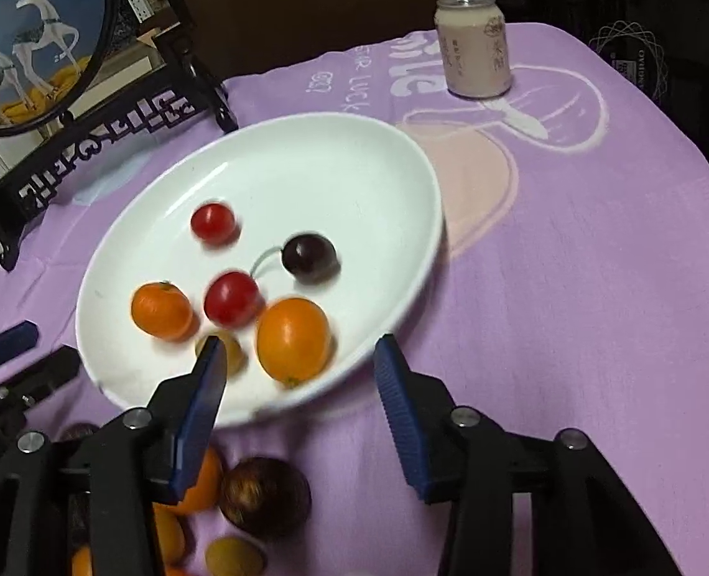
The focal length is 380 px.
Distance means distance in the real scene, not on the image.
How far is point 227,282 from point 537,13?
2812mm

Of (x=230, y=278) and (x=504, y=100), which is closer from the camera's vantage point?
(x=230, y=278)

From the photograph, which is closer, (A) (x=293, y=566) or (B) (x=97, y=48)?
(A) (x=293, y=566)

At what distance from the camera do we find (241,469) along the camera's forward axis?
5.91 inches

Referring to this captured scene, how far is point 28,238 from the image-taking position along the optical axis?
0.405m

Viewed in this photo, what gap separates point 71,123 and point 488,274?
0.489 metres

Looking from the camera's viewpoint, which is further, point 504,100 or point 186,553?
point 504,100

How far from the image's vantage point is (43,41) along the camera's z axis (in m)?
0.258

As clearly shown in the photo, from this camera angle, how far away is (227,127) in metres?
0.383

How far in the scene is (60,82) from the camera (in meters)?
0.305

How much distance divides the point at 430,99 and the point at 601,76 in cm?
18.3

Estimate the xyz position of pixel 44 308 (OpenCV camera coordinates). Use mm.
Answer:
(-298, 29, 283)

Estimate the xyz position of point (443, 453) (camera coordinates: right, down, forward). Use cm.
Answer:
(1.9, 3.4, 7.3)

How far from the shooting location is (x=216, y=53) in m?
0.927

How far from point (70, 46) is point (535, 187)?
1.615 feet

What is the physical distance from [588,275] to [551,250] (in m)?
0.027

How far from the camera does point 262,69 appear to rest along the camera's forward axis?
96.6cm

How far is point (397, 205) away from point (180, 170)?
19.7 cm

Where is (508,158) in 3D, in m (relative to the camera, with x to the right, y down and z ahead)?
(0.112, -0.088, 0.245)

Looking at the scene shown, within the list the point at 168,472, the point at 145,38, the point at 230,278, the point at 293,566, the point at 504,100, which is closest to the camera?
the point at 168,472

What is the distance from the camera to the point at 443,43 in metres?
0.283

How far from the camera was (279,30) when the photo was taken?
877 millimetres

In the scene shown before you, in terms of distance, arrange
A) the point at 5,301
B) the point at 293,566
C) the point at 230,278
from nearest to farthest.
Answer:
the point at 293,566
the point at 230,278
the point at 5,301
